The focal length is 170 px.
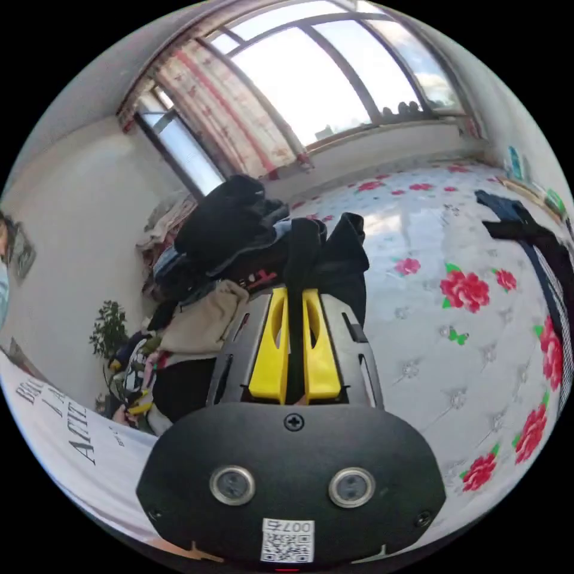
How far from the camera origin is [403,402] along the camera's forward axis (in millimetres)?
221

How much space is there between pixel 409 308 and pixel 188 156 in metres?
2.02

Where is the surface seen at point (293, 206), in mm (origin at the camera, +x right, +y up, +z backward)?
(50, 747, -1353)

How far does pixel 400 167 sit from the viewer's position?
0.97 metres

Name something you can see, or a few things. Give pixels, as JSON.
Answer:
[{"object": "black pants", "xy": [326, 257]}]

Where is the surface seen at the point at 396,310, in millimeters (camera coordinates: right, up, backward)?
(264, -45, -355)

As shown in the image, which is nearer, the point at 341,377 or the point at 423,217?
the point at 341,377

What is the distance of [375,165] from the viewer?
1.07 metres

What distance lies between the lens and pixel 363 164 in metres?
1.12

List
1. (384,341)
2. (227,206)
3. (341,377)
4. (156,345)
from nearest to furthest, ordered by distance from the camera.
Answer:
(341,377) → (384,341) → (227,206) → (156,345)

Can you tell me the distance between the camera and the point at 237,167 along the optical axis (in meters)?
1.25

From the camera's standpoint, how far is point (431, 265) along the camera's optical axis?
0.37 metres

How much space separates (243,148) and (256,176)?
29.8 cm

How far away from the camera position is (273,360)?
0.230 ft

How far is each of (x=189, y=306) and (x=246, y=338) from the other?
0.96 meters

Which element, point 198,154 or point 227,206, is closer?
point 227,206

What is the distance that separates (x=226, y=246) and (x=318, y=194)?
3.716 feet

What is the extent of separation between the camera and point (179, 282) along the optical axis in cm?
75.6
